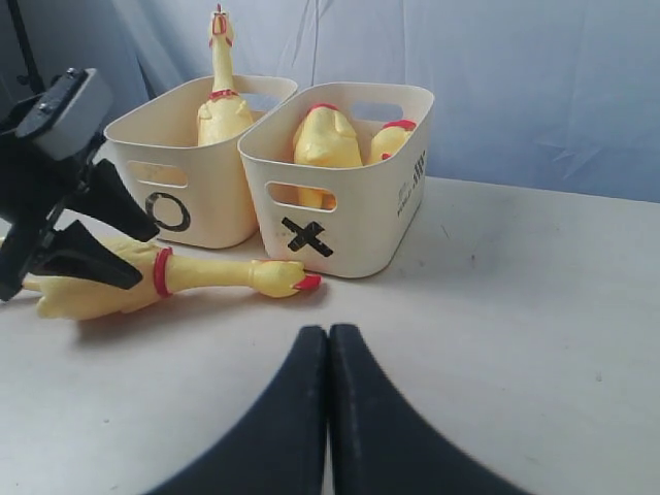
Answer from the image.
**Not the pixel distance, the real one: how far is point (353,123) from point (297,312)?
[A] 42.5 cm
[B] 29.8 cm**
B

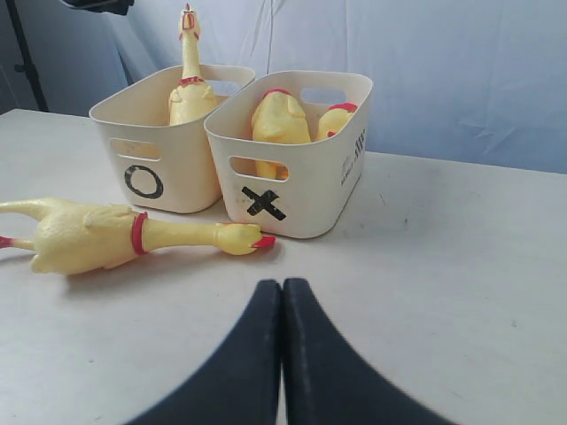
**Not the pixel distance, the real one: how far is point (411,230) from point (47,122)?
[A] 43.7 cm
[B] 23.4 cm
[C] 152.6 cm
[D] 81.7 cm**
D

